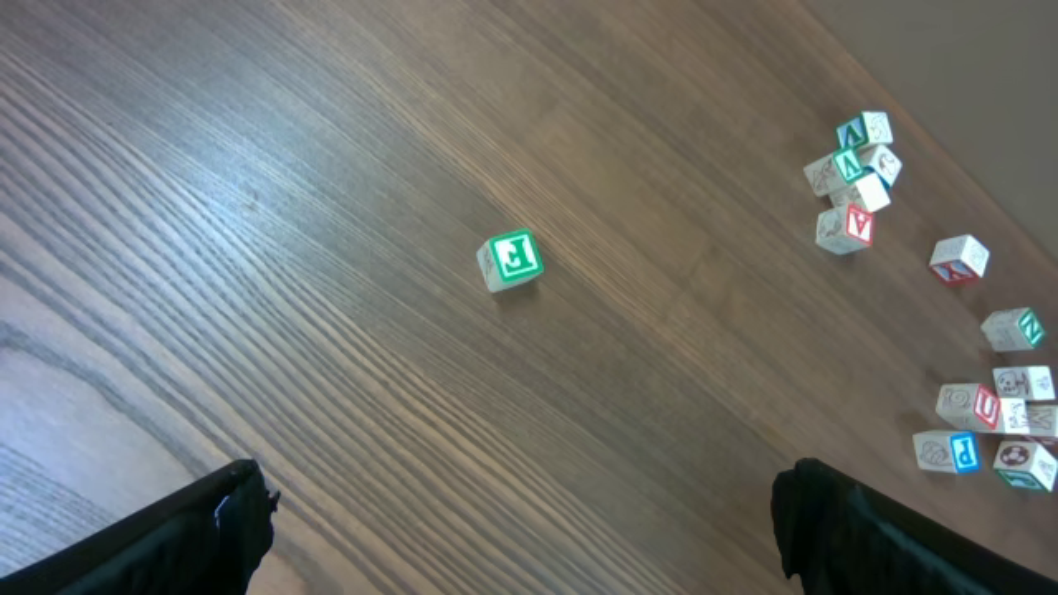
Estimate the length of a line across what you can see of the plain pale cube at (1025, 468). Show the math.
Physical span ≈ 4.1 cm
Edge pixels: (1023, 488), (1028, 442)
Apparent span = sqrt((1028 - 1023)^2 + (488 - 442)^2) = 46 px
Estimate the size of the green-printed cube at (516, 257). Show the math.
Physical span ≈ 3.8 cm
Edge pixels: (481, 269), (537, 251)
Apparent span = sqrt((537 - 481)^2 + (269 - 251)^2) = 59 px
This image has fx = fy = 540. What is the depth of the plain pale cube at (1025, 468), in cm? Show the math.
Distance from the camera = focal length * physical span / apparent span = 540 * 4.1 / 46 = 48.1 cm
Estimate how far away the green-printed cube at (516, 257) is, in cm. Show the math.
Distance from the camera = focal length * physical span / apparent span = 540 * 3.8 / 59 = 34.8 cm
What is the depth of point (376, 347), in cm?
32.5
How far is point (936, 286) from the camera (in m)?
0.496
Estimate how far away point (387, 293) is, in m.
0.334
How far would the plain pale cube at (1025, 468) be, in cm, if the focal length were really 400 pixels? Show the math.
Distance from the camera = focal length * physical span / apparent span = 400 * 4.1 / 46 = 35.7 cm
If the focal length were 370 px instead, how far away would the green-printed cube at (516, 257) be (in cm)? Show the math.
Distance from the camera = focal length * physical span / apparent span = 370 * 3.8 / 59 = 23.8 cm
